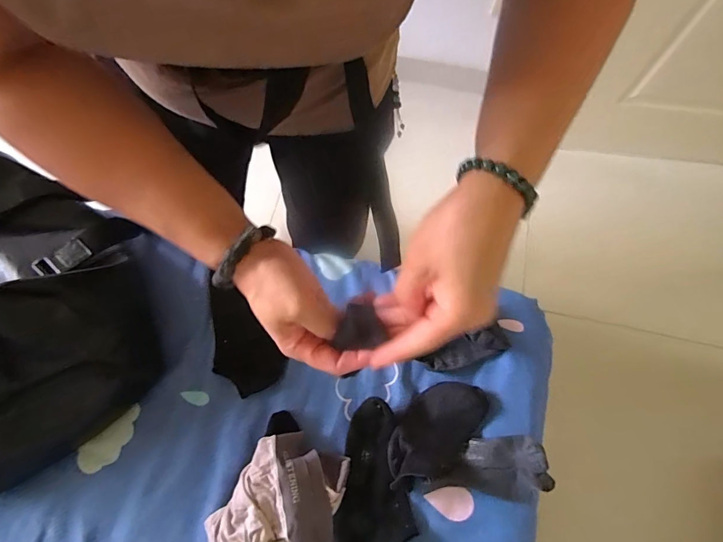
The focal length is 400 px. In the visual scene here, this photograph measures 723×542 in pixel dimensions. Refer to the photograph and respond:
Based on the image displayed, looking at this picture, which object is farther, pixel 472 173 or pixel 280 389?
pixel 280 389

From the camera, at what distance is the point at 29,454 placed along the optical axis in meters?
0.48

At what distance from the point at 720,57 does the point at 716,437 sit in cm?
109.6

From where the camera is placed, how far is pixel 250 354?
23.27 inches

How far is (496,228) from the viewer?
0.805 ft

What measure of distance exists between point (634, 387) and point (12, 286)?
69.28 inches

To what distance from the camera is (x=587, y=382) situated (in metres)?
1.58

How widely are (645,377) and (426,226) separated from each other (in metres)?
1.58

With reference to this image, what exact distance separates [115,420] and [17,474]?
0.12 meters

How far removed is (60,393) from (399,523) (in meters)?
0.46

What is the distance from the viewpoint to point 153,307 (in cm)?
59.5

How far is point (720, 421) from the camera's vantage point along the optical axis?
4.166 feet

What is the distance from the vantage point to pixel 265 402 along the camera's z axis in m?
0.57

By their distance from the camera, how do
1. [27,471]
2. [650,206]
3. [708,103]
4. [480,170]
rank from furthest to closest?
[650,206]
[708,103]
[27,471]
[480,170]

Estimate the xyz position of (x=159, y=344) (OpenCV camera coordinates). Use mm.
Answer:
(-297, 109, 577)

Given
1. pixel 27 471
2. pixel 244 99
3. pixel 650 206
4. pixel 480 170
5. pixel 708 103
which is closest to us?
pixel 480 170

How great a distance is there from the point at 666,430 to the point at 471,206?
1.56 meters

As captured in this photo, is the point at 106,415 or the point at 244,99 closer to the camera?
the point at 244,99

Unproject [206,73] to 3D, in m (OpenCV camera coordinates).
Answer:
(-0.124, -0.157, 0.324)

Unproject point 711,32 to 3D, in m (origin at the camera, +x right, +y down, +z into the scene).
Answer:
(0.941, -0.642, 1.166)

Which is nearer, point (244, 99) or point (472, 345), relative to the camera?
point (244, 99)

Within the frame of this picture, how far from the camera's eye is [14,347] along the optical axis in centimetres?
45.3

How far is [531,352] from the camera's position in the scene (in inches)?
25.35
